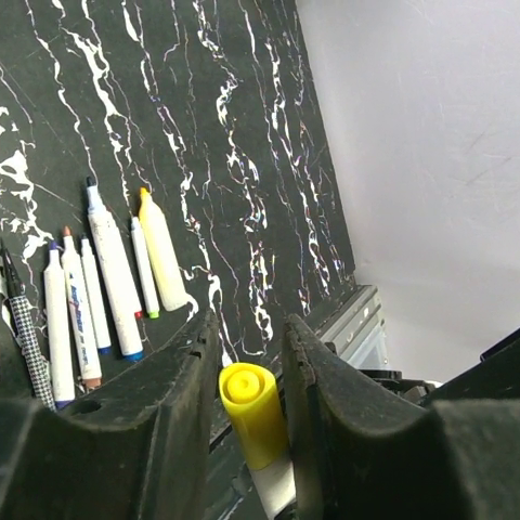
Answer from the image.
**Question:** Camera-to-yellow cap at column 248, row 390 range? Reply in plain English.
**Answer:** It's roughly 10.4 cm from the lens.

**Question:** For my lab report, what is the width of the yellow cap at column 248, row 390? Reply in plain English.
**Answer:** About 1.2 cm across.

